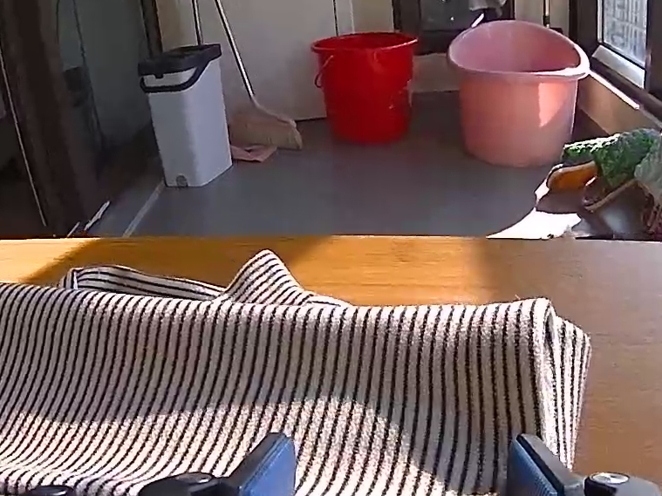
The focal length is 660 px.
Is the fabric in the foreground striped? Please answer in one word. Yes
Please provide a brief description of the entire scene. A folded striped cloth lies on a wooden surface in the foreground, with the tips of a gripper visible at the lower edge. Behind it, several cleaning items and containers stand on a grey floor, including a broom, a red bucket and a pink tub. Sunlight falls across parts of the room.
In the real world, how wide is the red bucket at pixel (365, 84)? 0.28 meters
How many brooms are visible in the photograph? There is one broom visible.
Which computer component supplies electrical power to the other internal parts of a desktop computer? The power supply unit
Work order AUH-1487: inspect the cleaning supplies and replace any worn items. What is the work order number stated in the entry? The work order number is AUH-1487.
